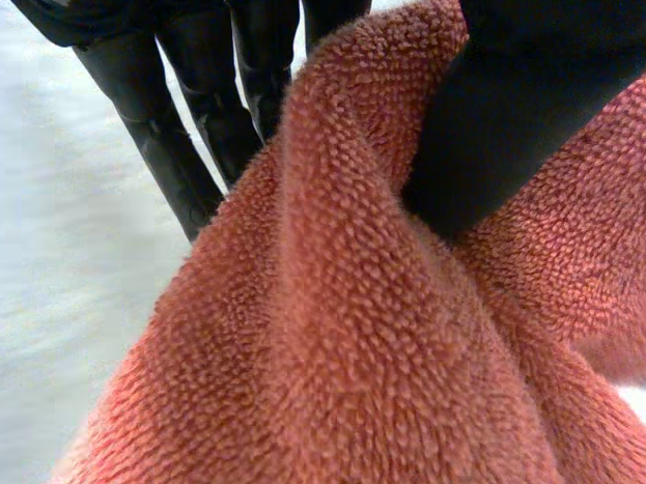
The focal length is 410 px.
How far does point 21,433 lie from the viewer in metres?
0.445

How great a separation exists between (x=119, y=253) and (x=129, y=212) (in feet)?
0.197

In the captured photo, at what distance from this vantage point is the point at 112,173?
0.571m

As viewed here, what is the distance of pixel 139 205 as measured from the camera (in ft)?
1.901

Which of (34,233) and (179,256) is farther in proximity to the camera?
(179,256)

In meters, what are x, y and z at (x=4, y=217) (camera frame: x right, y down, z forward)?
(-0.388, -0.030, 0.490)

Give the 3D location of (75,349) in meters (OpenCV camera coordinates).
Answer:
(-0.304, 0.132, 0.492)

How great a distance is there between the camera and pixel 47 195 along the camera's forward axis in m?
0.521

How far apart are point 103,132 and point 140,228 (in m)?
0.150

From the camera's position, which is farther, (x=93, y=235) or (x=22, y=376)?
(x=93, y=235)

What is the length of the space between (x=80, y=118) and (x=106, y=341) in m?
0.312

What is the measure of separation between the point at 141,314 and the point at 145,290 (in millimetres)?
33

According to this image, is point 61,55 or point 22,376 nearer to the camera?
point 22,376

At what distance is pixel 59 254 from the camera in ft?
1.674

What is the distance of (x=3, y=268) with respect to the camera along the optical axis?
1.561 feet

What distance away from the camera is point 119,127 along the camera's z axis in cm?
59.3

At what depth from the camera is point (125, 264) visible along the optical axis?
1.804 ft
